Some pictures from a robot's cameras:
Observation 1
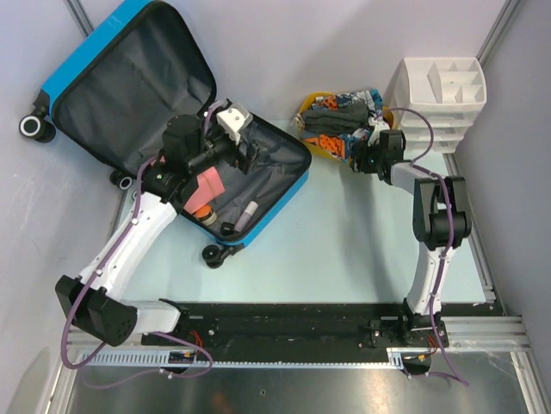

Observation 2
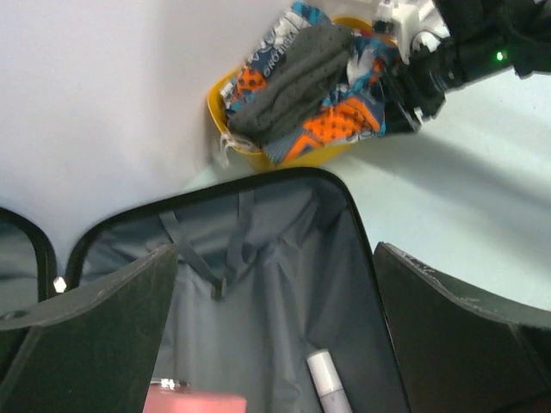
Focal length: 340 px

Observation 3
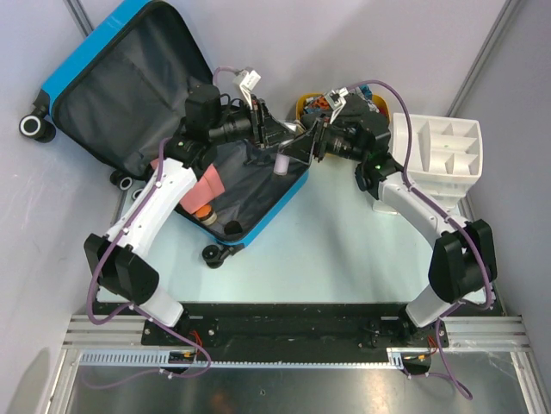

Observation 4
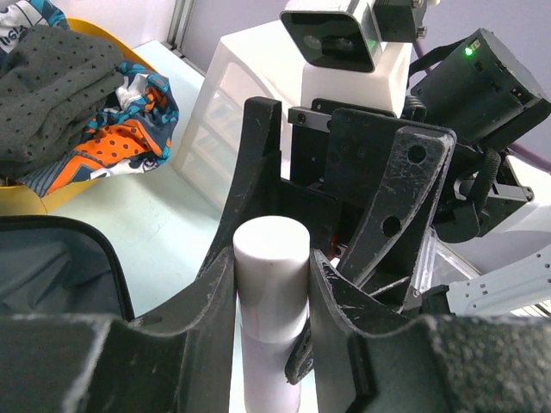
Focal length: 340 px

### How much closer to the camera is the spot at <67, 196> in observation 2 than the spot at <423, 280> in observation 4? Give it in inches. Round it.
10 in.

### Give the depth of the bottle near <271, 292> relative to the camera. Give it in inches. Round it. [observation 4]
Around 4 in.

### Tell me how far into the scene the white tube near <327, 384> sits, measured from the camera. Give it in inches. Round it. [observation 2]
Around 16 in.

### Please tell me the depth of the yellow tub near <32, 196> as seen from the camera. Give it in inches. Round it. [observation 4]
Around 15 in.

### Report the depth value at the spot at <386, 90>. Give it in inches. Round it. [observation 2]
Around 18 in.

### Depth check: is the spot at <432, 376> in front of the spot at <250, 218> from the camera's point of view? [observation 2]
Yes.

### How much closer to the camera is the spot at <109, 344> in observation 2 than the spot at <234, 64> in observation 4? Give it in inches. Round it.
13 in.

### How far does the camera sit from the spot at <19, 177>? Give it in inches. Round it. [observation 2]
Around 17 in.

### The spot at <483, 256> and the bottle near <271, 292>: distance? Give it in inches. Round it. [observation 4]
Around 36 in.

